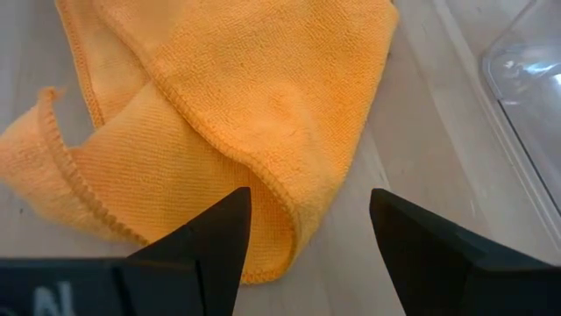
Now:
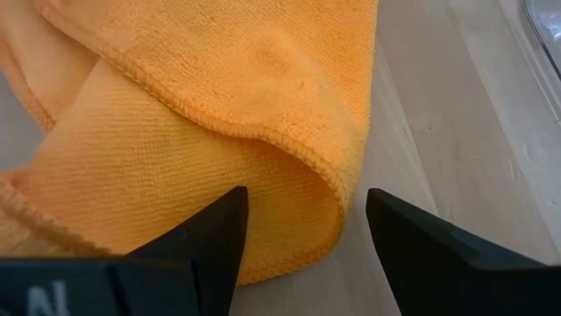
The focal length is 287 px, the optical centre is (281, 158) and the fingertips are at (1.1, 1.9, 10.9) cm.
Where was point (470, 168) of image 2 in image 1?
[436, 207]
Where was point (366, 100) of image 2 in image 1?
[348, 158]
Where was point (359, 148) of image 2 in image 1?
[326, 194]
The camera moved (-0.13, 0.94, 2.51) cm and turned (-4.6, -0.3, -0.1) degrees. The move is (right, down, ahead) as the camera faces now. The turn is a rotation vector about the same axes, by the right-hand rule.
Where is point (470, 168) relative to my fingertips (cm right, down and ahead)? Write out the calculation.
Same point in image 1: (436, 207)
Lens distortion: small
Corrected for the turn = (436, 207) rotated by (4.6, 0.3, 0.1) degrees = (436, 184)
Shift in x = 436 - 470 = -34 px
Pixels from centre = 436 - 281 = 155 px
Depth = (focal length × move right - pixels from centre × move ahead) / shift = (287 × (-0.13) - 155 × 2.51) / (-34) = (-37.31 - 389.05) / (-34) = -426.36 / (-34) = 12.5 cm
Right of the camera = (x - centre x) × depth / focal length = (470 - 281) × 12.5 / 287 = 8.2 cm
Down from the camera = (y - centre y) × depth / focal length = (168 - 158) × 12.5 / 287 = 0.4 cm
Offset = (right, down, depth) - fingertips = (8.2, 0.4, 12.5) - (1.1, 1.9, 10.9) = (7.1, -1.5, 1.6) cm
Would closing now pinch that exact spot? no
